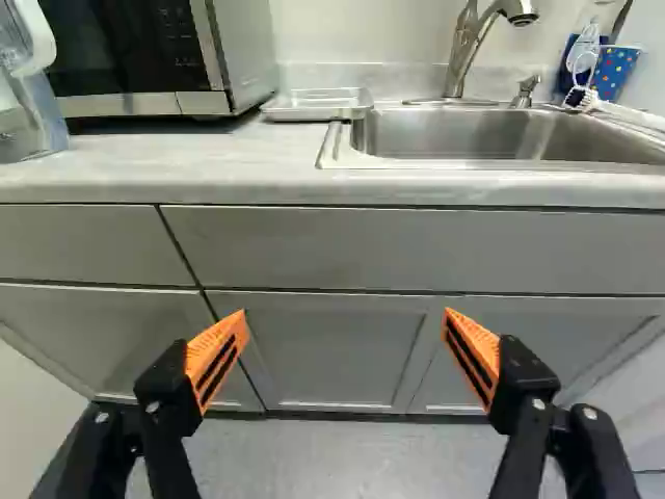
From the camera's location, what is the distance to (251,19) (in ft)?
1.63

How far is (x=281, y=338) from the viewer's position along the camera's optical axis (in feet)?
1.65

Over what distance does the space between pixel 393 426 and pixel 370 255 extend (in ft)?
2.35

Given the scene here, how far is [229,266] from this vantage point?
38.1cm

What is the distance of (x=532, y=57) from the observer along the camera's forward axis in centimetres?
69.1

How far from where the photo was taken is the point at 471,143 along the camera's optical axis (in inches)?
27.07

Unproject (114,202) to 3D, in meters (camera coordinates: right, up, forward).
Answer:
(-0.300, 0.075, 0.322)

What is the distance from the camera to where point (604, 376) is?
54.9 centimetres

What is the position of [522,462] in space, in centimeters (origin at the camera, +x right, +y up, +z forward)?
(6.2, -7.0, 8.3)

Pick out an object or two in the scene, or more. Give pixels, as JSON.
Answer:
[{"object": "shallow tray", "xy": [317, 103]}]

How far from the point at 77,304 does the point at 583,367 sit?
1018mm

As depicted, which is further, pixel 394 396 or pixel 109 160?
pixel 394 396

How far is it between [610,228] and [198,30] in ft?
2.11

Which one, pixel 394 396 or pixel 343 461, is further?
pixel 343 461

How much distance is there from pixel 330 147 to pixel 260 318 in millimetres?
325

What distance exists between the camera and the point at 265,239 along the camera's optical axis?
0.35 m

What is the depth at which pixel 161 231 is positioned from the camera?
34.5 centimetres

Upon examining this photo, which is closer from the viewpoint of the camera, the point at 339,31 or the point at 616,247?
the point at 616,247
